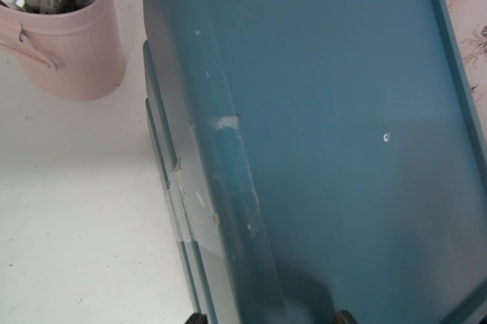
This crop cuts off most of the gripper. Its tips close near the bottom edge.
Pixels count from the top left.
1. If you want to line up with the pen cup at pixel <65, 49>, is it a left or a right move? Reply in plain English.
To line up with the pen cup at pixel <65, 49>, the gripper must shift left.
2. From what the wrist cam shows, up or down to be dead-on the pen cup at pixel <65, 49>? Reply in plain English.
As shown by the wrist cam, the gripper reaches the pen cup at pixel <65, 49> in aim by moving up.
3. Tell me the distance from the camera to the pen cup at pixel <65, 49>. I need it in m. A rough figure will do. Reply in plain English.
The distance from the camera to the pen cup at pixel <65, 49> is 0.19 m.
